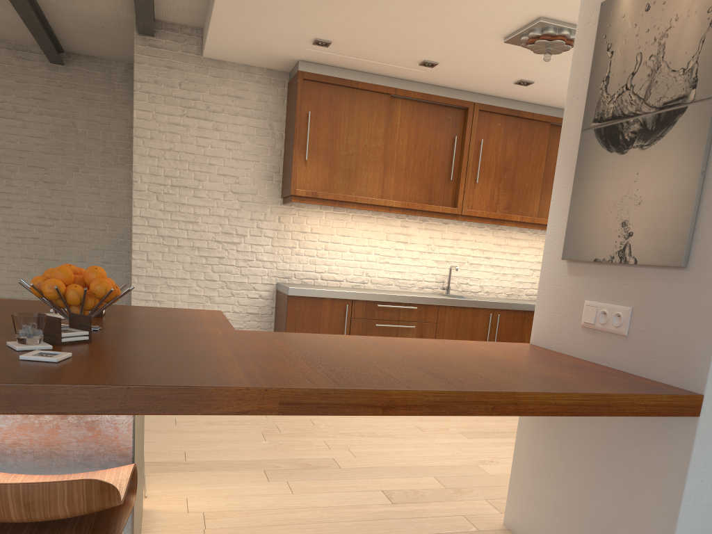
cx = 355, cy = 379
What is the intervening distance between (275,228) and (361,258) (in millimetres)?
905

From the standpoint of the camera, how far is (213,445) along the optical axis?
382cm

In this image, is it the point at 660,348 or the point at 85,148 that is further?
the point at 85,148

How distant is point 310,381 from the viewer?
63.9 inches

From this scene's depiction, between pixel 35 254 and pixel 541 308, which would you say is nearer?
pixel 541 308

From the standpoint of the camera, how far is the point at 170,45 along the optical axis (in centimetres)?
520

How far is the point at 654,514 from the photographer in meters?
2.12

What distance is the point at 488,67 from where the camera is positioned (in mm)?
4889

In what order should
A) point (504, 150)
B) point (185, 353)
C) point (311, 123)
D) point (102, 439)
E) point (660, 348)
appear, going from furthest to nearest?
point (504, 150)
point (311, 123)
point (660, 348)
point (185, 353)
point (102, 439)

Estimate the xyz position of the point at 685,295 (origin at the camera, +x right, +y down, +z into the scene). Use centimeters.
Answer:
(109, -28, 202)

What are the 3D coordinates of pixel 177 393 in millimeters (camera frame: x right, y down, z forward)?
(-426, 33, 1446)

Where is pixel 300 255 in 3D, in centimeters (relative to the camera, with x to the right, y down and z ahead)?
(-55, -122, 592)

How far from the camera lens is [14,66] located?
20.3ft

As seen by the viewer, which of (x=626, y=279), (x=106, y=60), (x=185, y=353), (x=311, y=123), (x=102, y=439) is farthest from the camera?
(x=106, y=60)

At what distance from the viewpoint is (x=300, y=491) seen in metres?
3.23

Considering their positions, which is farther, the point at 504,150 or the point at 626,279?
the point at 504,150

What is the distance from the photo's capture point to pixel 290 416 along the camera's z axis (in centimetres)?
462

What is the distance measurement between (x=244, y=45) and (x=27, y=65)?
2.86 meters

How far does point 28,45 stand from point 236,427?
4.91m

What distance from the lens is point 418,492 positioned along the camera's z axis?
3.35m

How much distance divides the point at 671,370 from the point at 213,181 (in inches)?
180

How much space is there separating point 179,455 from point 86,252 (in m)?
4.16

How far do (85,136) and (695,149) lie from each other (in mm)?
6339
